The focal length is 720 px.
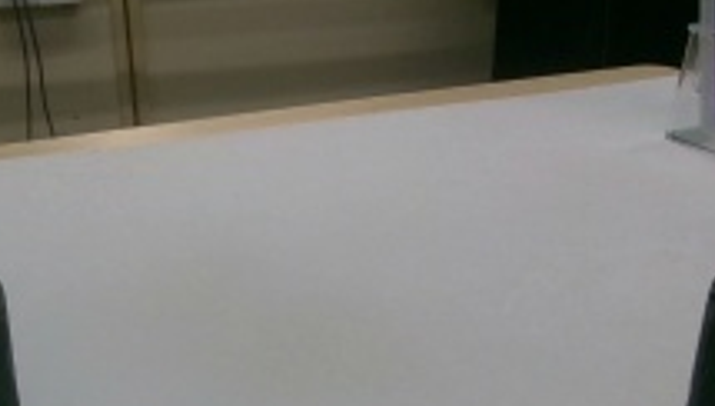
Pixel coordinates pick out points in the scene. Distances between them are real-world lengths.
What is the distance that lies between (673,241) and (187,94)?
138.5cm

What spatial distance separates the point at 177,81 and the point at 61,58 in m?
0.259

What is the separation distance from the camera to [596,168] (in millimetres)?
453

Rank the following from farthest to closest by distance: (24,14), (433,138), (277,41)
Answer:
(277,41) → (24,14) → (433,138)

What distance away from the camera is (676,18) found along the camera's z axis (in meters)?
1.291

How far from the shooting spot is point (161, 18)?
4.979 ft

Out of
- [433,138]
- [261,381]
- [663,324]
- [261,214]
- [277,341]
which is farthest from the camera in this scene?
[433,138]

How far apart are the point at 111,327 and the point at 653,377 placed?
8.08 inches

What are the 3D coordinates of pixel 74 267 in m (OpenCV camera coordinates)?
(-0.128, 0.029, 0.314)

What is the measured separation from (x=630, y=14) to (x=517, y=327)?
119.2 centimetres

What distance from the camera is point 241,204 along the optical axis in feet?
1.254

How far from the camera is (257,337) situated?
0.277 m

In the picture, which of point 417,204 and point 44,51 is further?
point 44,51

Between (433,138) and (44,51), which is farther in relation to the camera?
(44,51)

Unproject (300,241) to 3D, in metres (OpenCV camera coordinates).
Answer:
(-0.028, 0.019, 0.349)

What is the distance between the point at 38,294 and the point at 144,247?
57 mm

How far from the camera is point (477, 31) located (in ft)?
6.498

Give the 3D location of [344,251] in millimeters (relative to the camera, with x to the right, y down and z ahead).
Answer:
(-7, 23, 343)

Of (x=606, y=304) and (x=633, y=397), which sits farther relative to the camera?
(x=606, y=304)

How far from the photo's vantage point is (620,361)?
27.9cm

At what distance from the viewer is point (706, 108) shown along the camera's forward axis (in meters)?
0.485

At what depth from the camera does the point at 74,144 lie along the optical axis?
520mm

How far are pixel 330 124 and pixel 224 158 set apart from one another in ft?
0.290
